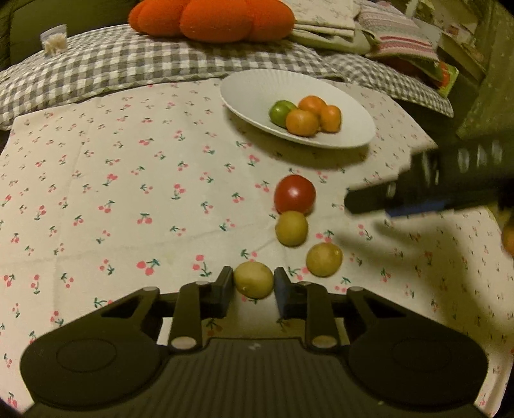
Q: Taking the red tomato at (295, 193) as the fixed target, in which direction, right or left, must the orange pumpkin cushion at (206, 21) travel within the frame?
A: Right.
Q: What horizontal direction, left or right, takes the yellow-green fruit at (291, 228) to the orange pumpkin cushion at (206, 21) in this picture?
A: Left.
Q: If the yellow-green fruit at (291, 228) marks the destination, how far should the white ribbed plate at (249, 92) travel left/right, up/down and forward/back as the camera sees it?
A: Right 36 mm, down 184 mm and back 123 mm.
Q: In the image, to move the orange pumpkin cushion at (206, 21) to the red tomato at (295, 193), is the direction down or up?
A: Down.
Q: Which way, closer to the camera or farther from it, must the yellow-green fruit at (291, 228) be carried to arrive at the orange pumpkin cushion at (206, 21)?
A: Farther.
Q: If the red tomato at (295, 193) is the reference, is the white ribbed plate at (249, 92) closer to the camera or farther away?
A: Farther.
